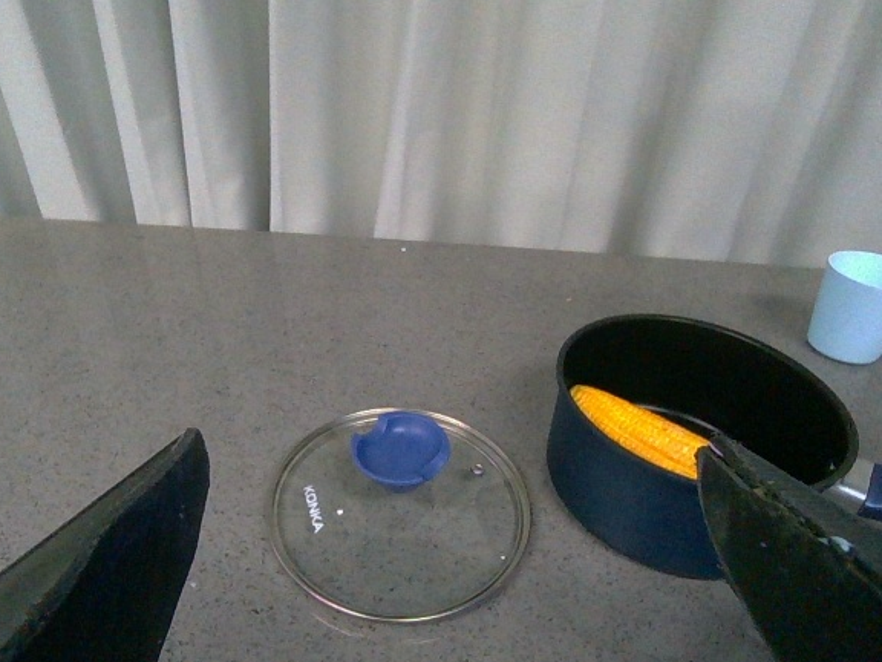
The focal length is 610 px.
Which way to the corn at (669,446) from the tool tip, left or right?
right
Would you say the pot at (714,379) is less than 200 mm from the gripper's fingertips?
no
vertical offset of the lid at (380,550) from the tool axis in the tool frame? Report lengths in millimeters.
down: 233 mm
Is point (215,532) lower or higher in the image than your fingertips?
lower
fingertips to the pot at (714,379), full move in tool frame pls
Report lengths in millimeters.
right: 228 mm / down: 186 mm / forward: 287 mm
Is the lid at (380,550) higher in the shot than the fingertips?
no
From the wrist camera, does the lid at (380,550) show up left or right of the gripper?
left
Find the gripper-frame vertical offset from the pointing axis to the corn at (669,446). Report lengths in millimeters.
down: 178 mm
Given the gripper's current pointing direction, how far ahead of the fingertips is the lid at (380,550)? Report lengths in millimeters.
about 174 mm
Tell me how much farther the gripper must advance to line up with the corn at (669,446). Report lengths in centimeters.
about 20.5 cm
